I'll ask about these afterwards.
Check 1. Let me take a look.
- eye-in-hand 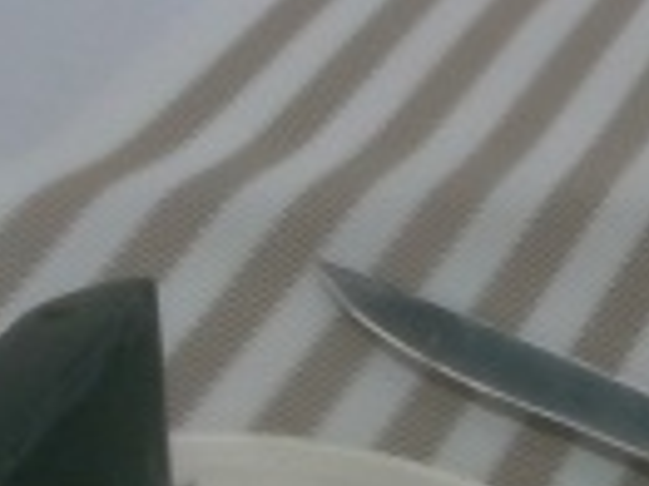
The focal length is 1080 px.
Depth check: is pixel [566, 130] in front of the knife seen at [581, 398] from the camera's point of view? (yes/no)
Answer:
no
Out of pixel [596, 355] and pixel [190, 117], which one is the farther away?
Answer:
Farther: pixel [190, 117]
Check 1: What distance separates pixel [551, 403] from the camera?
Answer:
0.218 metres, roughly.
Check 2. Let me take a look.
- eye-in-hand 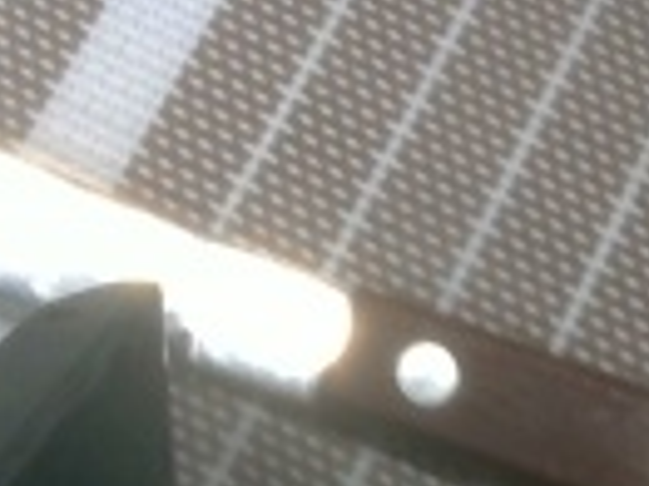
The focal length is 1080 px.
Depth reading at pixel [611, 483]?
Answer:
0.104 metres or so.
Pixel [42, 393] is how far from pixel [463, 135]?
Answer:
roughly 0.059 metres
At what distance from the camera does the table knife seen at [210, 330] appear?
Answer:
About 0.113 metres.
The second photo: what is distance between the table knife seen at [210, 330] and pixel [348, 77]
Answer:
I'd say 0.032 metres.
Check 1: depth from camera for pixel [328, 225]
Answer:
Roughly 0.243 metres.
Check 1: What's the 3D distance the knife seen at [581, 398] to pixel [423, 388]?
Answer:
roughly 0.033 metres
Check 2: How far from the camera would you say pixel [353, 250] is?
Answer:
It's 0.116 metres away.
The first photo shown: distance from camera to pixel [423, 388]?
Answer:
It's roughly 0.220 metres from the lens.
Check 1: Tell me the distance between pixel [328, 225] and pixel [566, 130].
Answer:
It comes to 0.067 metres.
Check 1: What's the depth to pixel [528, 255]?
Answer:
Its depth is about 0.240 metres.
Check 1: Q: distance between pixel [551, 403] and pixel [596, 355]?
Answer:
It's about 0.016 metres.
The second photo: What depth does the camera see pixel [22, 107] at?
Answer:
It's roughly 0.122 metres from the lens.
